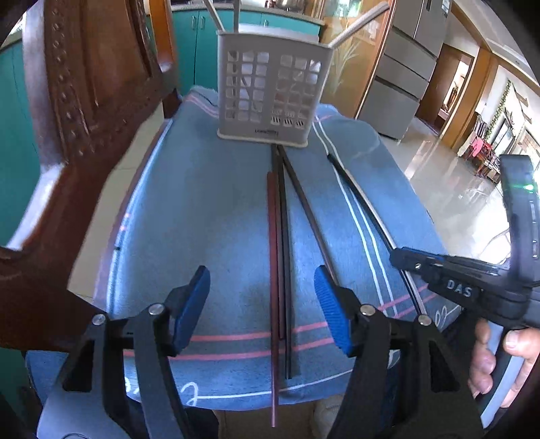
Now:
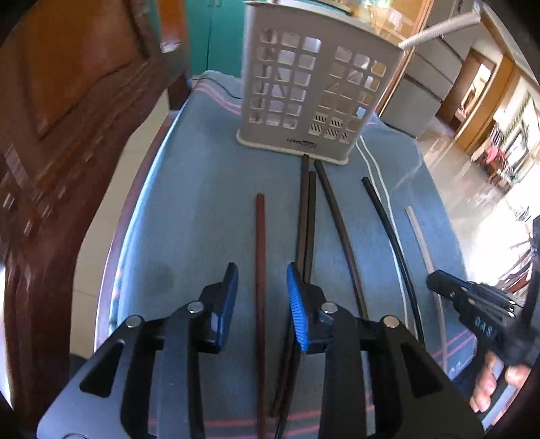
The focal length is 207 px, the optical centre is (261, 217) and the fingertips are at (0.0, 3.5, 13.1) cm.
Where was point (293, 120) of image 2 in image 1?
[257, 115]
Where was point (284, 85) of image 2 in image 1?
[248, 89]
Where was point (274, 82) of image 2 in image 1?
[240, 87]
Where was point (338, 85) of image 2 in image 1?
[286, 84]
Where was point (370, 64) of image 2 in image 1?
[308, 65]
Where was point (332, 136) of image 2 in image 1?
[289, 125]
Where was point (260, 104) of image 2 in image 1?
[232, 105]
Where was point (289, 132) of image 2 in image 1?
[256, 125]
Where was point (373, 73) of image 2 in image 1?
[311, 71]
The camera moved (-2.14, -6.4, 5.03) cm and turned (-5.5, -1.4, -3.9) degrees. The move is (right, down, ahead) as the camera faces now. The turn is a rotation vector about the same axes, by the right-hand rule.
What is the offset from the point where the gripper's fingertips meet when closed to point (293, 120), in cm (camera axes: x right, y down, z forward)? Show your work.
Match in image 1: (257, 115)
Lens distortion: too large to triangulate
Depth by eye ≈ 19.2 cm
Right of the camera ≈ 3.2 cm
Down from the camera ≈ -9.9 cm
From the fingertips = (right, down, depth) − fingertips = (3.2, -9.9, 19.2) − (0.0, 3.5, 13.1) = (3.2, -13.4, 6.1) cm
Between the fingers? no
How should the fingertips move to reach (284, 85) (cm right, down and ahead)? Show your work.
Match in image 1: (248, 89)
Lens distortion: too large to triangulate
Depth by eye ≈ 15.9 cm
Right of the camera ≈ 2.0 cm
Down from the camera ≈ -12.0 cm
From the fingertips = (right, down, depth) − fingertips = (2.0, -12.0, 15.9) − (0.0, 3.5, 13.1) = (2.0, -15.5, 2.8) cm
Between the fingers? no
